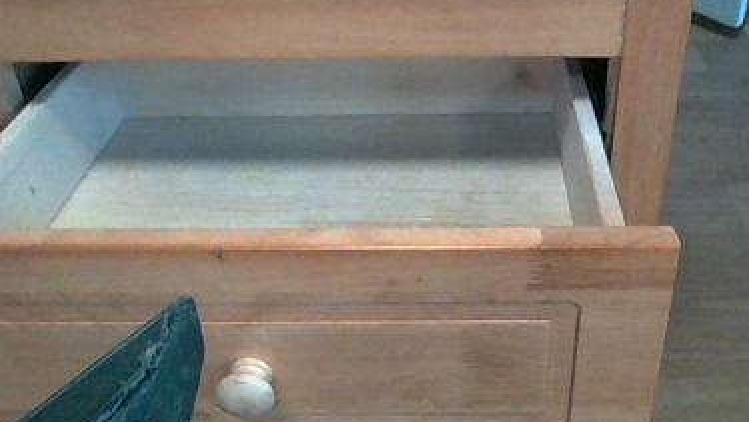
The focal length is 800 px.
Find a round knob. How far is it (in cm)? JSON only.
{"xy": [244, 395], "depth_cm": 33.3}
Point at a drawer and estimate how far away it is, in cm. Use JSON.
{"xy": [458, 191], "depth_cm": 51.9}
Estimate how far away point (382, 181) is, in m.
0.530
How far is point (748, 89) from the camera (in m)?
1.261
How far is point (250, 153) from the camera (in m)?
0.564
